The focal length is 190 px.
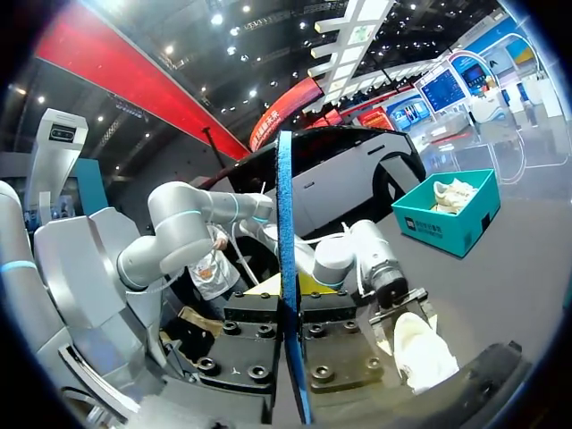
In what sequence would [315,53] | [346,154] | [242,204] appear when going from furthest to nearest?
[315,53] → [346,154] → [242,204]

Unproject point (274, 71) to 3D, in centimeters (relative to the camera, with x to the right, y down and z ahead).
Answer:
(-51.9, -464.3, 534.9)

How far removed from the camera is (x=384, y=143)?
256.4 centimetres

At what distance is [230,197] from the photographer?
55.3cm

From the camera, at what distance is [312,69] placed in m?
5.708

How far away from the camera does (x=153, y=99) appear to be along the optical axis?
12.035ft

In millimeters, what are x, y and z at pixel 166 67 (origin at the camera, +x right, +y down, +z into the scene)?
(-3380, -3790, 3313)

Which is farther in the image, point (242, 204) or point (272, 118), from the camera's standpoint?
point (272, 118)

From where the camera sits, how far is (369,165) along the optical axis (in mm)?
2609

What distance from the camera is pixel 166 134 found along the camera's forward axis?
5.288 metres

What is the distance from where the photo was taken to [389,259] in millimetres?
375

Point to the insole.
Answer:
(286, 269)

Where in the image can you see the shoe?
(422, 351)

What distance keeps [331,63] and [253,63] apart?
9.668ft

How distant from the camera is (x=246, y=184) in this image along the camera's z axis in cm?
275.9

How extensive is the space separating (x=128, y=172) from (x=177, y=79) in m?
4.017

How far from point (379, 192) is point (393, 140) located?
0.883 metres

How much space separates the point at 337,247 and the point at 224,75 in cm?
629.5

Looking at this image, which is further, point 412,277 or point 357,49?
point 357,49
